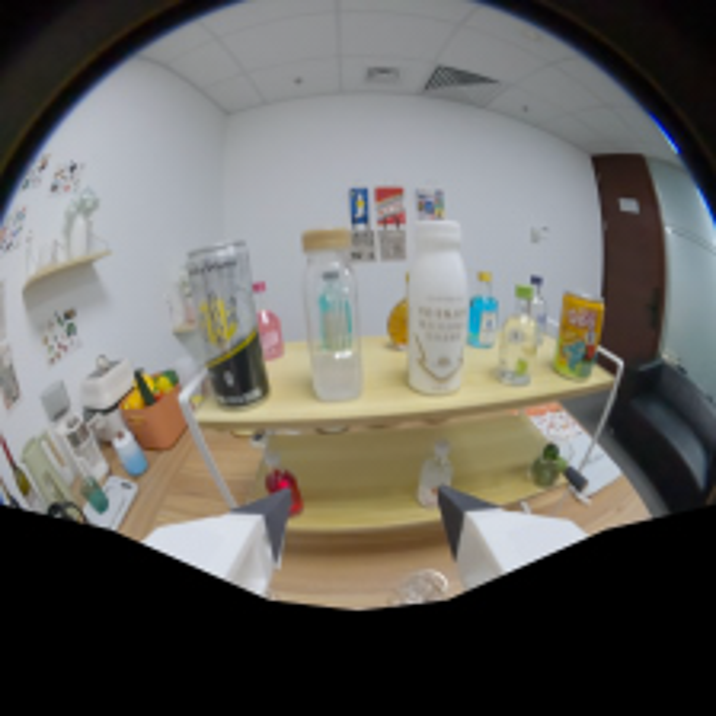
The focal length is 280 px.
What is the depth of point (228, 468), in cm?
59.4
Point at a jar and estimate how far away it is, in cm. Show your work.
Pixel: (330, 279)
Opposite edges: (309, 316), (356, 313)
Size in the image = √((356 − 309)² + (316 − 313)²) = 47 px
Real size ≈ 3.8 cm
Distance from the camera = focal length × real size / size in the image = 280 × 3.8 / 47 = 22.6 cm
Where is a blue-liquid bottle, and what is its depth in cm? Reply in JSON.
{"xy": [484, 324], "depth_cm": 32.5}
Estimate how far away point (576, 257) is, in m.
1.91
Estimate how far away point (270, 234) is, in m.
1.82
